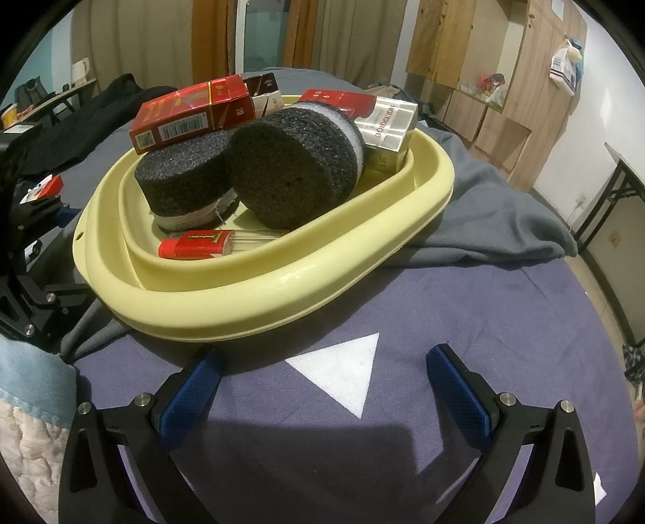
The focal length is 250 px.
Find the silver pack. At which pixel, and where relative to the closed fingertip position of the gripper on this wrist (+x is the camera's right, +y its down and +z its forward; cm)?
(387, 125), offset (4.5, -13.8, 2.3)

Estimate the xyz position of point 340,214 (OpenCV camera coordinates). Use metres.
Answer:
(0.009, -0.027, 0.122)

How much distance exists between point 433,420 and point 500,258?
0.480 feet

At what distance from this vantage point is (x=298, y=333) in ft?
0.46

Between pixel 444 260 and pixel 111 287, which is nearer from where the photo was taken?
pixel 111 287

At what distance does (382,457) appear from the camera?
9.9 cm

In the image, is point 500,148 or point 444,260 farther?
point 500,148

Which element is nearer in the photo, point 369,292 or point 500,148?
point 369,292

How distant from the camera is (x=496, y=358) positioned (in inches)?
5.23

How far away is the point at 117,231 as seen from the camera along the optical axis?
122 mm

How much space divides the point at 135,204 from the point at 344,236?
16.3 cm

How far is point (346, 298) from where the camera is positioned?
0.16m

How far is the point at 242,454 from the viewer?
95 millimetres

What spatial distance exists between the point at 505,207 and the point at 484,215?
1.52 inches

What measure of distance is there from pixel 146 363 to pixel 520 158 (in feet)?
6.18

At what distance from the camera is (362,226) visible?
109mm

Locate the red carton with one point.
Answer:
[190,115]

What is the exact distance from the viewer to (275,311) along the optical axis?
0.09m

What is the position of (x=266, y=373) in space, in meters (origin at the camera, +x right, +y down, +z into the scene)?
(-0.029, 0.055, 0.125)
